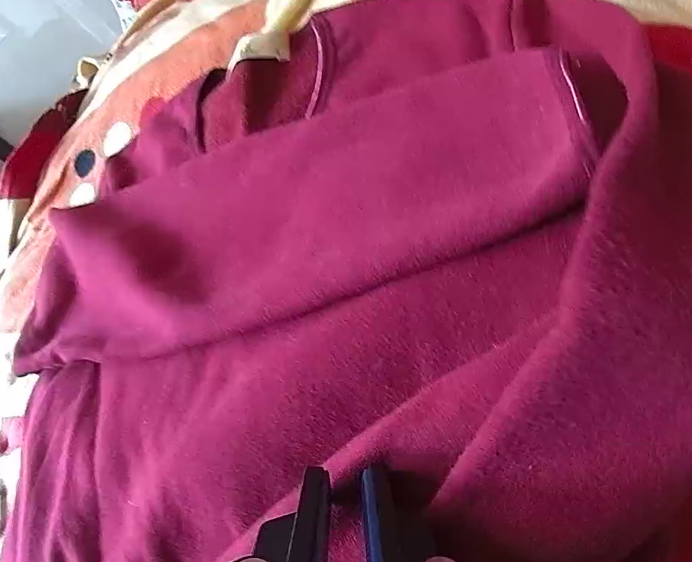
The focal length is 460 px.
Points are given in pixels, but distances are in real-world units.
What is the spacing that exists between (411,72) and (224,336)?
0.146 meters

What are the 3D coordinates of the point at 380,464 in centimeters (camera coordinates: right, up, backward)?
(0.9, -4.5, -10.6)

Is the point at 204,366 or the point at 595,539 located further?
the point at 204,366

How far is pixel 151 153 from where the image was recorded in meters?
0.296

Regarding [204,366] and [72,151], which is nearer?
[204,366]

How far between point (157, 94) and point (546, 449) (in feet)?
1.183

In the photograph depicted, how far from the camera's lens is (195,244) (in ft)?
0.718

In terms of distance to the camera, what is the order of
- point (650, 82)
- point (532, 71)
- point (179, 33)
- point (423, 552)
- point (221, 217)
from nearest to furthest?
1. point (423, 552)
2. point (650, 82)
3. point (532, 71)
4. point (221, 217)
5. point (179, 33)

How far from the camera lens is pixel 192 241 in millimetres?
221

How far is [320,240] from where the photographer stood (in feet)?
0.557

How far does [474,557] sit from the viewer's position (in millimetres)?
84

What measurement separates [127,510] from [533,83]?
0.751ft

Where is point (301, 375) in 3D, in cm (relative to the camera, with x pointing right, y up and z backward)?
(-1.4, -3.0, -14.7)

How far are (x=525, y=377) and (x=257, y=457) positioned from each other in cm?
9.0

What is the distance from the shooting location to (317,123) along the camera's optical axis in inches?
8.15

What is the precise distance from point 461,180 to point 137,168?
0.822ft

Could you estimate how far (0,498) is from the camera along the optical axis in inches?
9.76

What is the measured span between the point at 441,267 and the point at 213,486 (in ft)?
0.350

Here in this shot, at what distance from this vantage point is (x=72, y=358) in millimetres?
233

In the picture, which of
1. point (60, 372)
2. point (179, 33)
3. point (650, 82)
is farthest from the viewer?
point (179, 33)

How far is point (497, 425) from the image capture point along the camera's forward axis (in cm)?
9.5

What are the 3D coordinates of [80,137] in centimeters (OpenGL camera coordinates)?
(-26.1, 15.5, -39.2)
